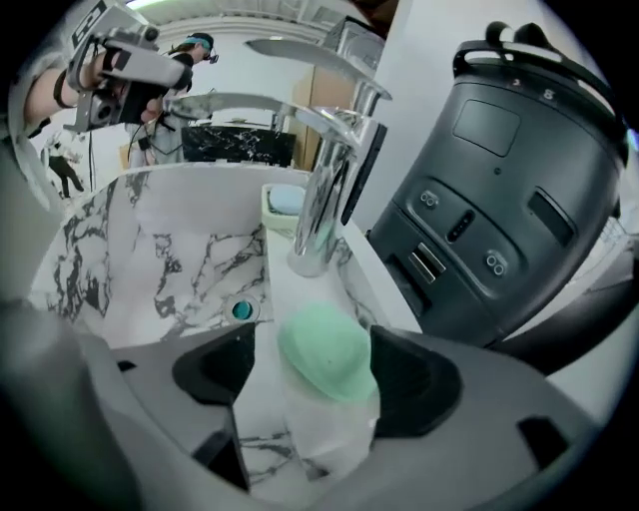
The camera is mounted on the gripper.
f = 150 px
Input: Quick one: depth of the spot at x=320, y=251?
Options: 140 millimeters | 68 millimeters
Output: 140 millimeters
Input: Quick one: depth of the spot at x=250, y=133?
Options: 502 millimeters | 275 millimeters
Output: 502 millimeters
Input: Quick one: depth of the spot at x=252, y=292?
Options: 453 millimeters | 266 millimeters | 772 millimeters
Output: 266 millimeters
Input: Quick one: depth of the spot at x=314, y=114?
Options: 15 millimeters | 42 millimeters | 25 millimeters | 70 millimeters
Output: 70 millimeters
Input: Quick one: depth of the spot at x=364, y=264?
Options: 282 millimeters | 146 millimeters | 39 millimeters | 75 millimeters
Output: 146 millimeters
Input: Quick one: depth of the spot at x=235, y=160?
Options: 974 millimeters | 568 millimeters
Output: 568 millimeters
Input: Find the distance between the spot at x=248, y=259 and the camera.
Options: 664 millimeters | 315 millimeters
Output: 315 millimeters
